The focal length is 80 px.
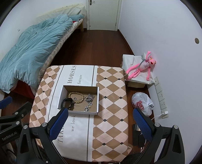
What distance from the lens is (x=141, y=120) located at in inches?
3.17

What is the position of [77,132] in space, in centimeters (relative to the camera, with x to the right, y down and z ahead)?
(-10.7, 21.9, 31.0)

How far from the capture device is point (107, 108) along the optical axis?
1.239 feet

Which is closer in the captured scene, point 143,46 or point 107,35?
point 143,46

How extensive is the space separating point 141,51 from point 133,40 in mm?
385

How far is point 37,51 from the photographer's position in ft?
1.397

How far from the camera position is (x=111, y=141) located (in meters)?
0.295

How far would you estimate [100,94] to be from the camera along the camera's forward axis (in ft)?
1.368

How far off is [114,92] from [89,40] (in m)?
1.577

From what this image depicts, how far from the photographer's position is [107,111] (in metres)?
0.370

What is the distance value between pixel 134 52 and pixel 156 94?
0.841m

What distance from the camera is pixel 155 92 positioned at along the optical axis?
0.711 m

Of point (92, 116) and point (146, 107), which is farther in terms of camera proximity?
point (146, 107)

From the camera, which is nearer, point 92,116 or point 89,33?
point 92,116

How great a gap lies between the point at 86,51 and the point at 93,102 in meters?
1.187

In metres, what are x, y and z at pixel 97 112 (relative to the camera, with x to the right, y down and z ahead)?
(-0.011, 0.105, 0.299)

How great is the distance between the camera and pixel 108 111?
14.57 inches
